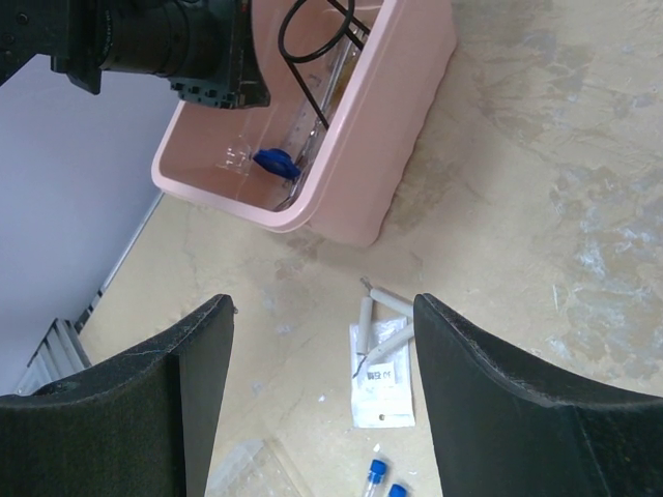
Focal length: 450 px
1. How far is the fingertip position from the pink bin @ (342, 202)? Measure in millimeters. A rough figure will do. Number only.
222
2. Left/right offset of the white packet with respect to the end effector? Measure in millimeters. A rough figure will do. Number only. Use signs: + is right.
50
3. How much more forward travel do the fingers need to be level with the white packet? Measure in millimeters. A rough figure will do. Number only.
68
